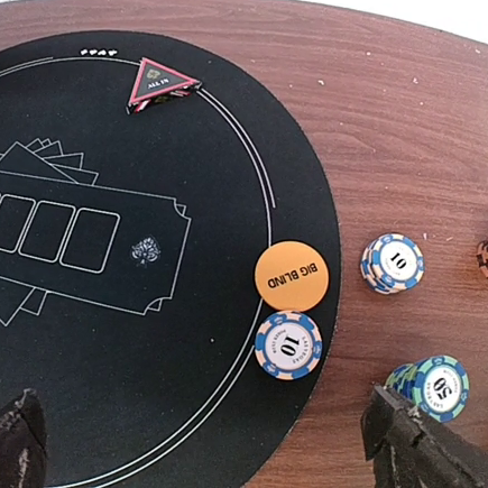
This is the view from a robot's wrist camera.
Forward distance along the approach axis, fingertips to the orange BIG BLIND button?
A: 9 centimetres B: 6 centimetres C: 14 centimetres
C
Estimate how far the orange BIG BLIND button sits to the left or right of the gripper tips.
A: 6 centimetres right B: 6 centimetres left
A
